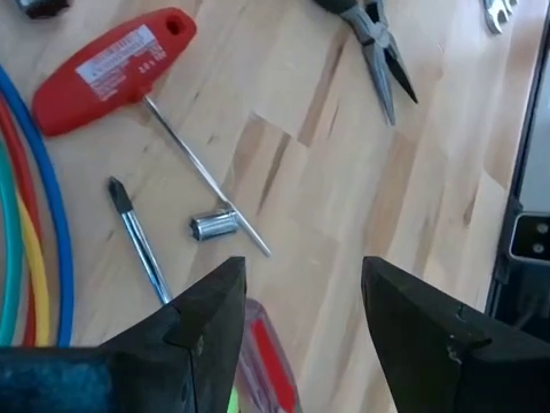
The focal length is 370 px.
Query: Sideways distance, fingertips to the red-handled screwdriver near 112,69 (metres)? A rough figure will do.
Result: Left by 0.07 metres.
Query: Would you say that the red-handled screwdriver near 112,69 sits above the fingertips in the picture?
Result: Yes.
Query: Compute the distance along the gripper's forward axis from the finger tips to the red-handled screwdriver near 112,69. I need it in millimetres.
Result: ~57 millimetres.
